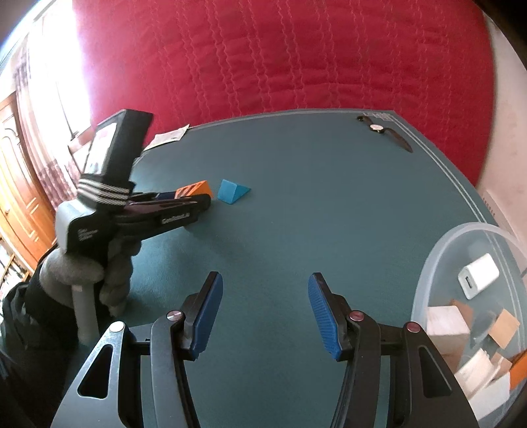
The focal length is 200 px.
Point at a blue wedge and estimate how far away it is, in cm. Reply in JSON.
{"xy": [231, 193], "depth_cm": 25.4}
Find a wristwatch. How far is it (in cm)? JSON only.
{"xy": [379, 128], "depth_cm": 34.7}
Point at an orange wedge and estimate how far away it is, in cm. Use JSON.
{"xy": [194, 189], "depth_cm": 23.3}
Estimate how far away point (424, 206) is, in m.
0.193
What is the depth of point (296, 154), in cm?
32.1
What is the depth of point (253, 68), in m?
0.460
